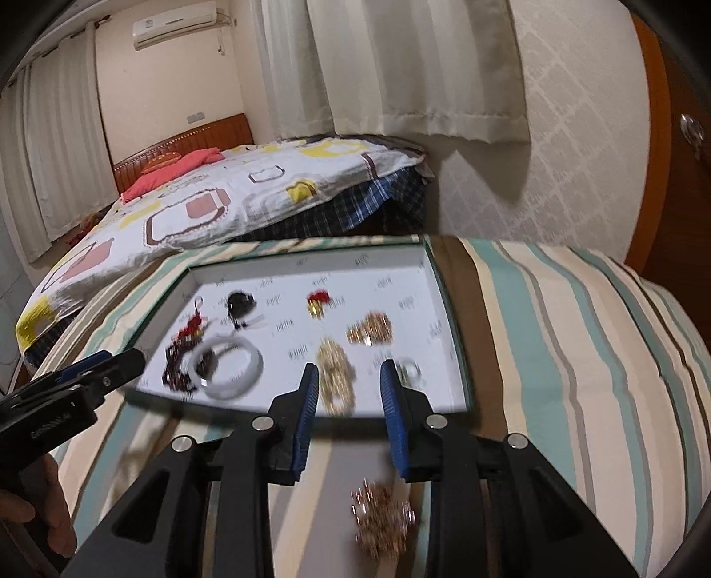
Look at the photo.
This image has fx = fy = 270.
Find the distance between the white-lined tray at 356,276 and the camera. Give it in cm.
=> about 32.1 cm
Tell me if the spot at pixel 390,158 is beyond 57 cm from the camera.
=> yes
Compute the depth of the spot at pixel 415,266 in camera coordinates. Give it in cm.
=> about 31.8 cm
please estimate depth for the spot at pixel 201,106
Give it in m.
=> about 1.801 m
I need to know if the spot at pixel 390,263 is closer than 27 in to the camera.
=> yes
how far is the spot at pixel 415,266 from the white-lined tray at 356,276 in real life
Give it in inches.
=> about 2.8 in
